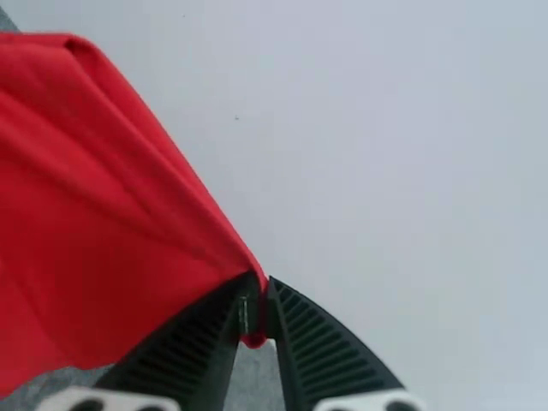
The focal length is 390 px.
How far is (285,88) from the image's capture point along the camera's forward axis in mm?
304

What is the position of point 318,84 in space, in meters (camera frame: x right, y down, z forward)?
(0.028, -0.094, 0.298)

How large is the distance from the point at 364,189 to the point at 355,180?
10 mm

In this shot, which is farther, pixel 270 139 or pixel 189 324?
pixel 270 139

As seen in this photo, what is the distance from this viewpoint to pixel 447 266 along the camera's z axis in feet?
1.022

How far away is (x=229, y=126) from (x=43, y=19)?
16.8cm

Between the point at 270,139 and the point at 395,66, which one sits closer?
the point at 395,66

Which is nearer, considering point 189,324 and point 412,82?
point 189,324

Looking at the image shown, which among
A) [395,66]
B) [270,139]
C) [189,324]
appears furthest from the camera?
[270,139]

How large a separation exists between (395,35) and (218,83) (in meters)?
0.139

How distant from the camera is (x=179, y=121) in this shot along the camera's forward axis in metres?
0.330

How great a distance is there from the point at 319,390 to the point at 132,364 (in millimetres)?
40

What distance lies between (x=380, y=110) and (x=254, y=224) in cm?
13.9

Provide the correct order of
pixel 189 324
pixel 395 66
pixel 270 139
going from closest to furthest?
pixel 189 324, pixel 395 66, pixel 270 139

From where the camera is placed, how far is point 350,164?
12.26 inches

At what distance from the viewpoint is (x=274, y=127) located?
318 millimetres

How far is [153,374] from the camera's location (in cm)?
8.0

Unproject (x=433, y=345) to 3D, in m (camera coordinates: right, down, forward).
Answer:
(0.129, 0.119, 0.331)

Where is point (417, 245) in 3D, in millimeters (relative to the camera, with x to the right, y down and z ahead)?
(109, 32, 313)

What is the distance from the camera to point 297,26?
0.952 feet

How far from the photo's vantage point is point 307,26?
28.9cm

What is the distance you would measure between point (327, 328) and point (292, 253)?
0.780 ft

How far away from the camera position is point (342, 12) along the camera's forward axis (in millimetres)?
283
